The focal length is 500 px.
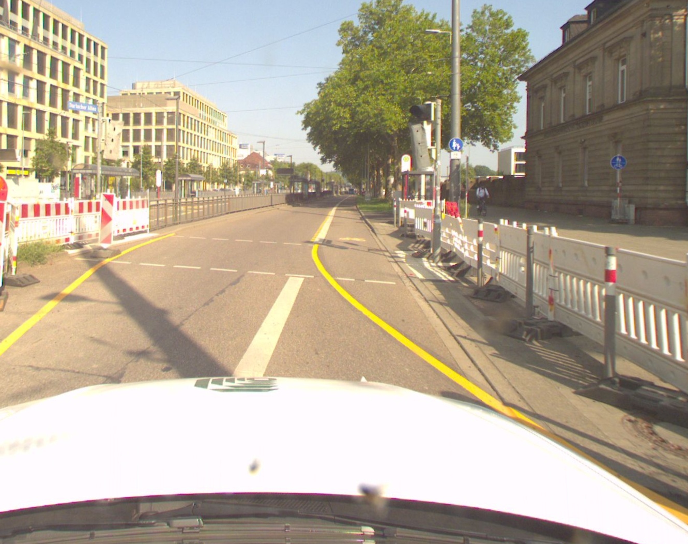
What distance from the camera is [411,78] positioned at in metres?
37.3

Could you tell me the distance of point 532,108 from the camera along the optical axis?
3848 cm

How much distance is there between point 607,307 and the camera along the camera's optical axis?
525cm

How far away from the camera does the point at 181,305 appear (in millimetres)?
6706

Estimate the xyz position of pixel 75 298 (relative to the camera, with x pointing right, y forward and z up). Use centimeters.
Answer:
(-382, 662, -43)

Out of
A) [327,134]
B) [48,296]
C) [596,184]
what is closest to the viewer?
[48,296]

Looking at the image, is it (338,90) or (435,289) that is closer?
(435,289)

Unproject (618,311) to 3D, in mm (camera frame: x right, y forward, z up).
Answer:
(2239, 5059, -275)

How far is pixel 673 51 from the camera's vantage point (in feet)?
76.8

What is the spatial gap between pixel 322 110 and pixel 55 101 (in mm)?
40019

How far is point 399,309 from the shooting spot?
7.40m

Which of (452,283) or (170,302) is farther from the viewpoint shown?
(452,283)

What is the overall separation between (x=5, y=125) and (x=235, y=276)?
55022mm

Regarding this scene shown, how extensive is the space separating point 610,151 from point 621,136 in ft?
3.76

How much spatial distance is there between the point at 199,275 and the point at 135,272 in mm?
1243

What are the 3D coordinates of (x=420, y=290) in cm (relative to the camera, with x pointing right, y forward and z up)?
(113, 886, -27)

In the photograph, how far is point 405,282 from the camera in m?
9.69

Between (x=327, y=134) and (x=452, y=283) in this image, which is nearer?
(x=452, y=283)

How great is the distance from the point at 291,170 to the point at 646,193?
32.8 meters

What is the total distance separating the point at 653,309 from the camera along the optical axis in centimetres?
458

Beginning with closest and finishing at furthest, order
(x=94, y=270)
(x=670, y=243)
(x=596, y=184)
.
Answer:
(x=94, y=270)
(x=670, y=243)
(x=596, y=184)

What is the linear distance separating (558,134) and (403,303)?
98.4 ft

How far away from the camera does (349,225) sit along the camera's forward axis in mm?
25529
